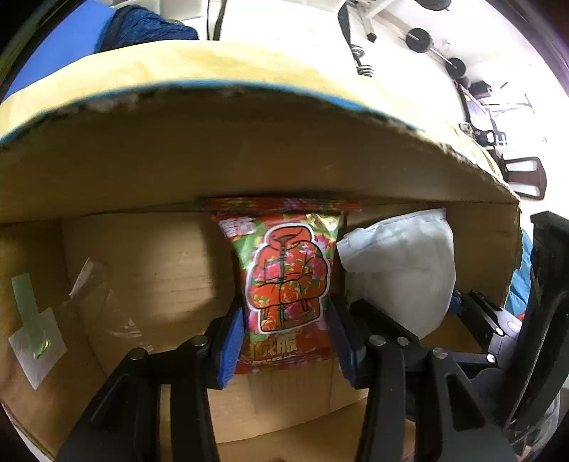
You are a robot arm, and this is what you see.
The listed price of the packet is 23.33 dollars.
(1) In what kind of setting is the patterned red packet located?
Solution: Inside a brown, box-like container
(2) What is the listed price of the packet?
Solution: 23.33 dollars
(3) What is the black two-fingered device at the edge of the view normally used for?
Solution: It is normally used for grasping and holding objects.
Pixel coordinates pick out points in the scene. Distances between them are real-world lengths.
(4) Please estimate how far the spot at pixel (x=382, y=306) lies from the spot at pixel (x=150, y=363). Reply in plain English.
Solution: The real-world distance between the spot at pixel (x=382, y=306) and the spot at pixel (x=150, y=363) is approximately 12.4 cm.
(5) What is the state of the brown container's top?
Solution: Open
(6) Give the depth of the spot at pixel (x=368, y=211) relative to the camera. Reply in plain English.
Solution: The depth at the spot at pixel (x=368, y=211) is 15.0 cm.
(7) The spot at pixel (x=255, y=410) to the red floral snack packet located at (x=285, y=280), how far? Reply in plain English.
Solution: The distance separating the spot at pixel (x=255, y=410) and the red floral snack packet located at (x=285, y=280) is roughly 15.8 cm.
